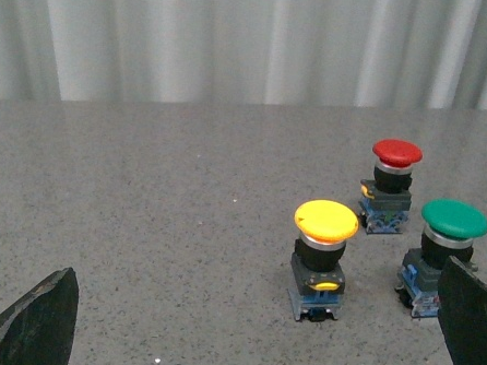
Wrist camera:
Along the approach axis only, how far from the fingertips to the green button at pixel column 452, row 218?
14.6 cm
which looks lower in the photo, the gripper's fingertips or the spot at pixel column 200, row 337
the spot at pixel column 200, row 337
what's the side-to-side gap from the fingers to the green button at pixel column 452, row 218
right by 14.2 cm
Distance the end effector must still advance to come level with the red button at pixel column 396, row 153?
23.6 cm
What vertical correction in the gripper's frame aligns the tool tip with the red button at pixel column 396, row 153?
down by 8.1 cm
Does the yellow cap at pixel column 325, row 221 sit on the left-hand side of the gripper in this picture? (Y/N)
N
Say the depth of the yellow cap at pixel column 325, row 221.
26.6 cm
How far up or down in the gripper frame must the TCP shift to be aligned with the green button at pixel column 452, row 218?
down by 8.2 cm
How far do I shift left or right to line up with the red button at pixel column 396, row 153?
right by 14.1 cm
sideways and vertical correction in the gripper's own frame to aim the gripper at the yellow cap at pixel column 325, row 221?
right by 6.2 cm, down by 8.2 cm
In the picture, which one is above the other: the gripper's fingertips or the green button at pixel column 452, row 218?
the green button at pixel column 452, row 218
